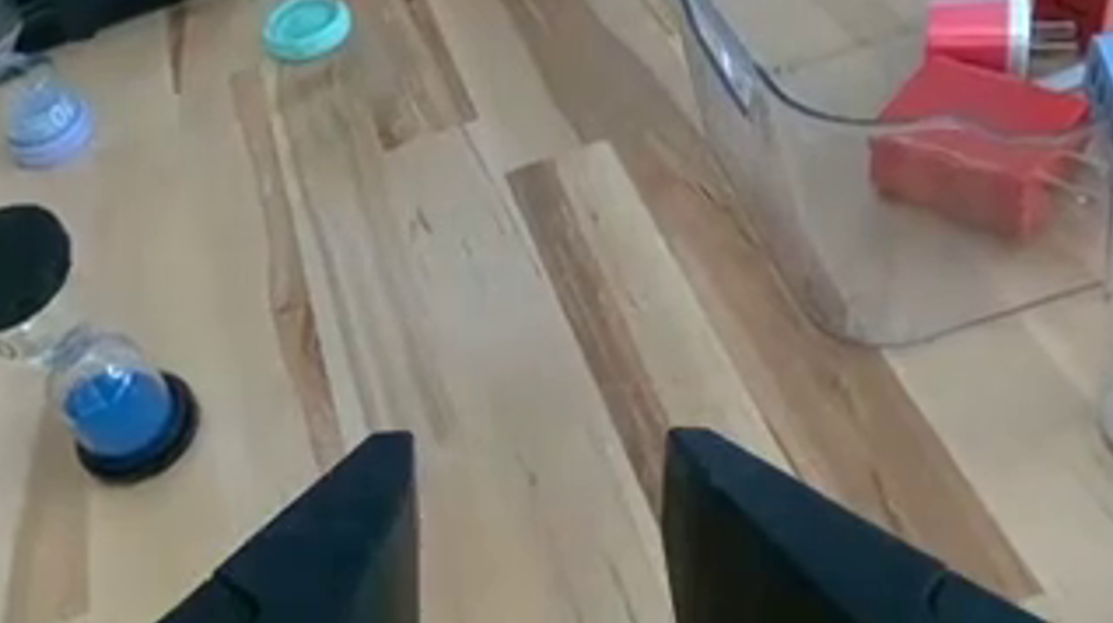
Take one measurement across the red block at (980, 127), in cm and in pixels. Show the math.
Physical size ≈ 5.2 cm
Edges: (954, 218), (997, 73)
Size in pixels = sqrt((997 - 954)^2 + (218 - 73)^2) = 151 px
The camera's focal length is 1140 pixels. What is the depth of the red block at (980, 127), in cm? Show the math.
Depth = focal length * physical size / size in pixels = 1140 * 5.2 / 151 = 39.3 cm
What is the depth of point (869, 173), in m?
0.400
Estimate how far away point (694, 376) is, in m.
0.373
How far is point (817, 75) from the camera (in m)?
0.453
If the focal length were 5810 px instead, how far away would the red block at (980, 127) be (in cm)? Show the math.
Depth = focal length * physical size / size in pixels = 5810 * 5.2 / 151 = 200.1 cm
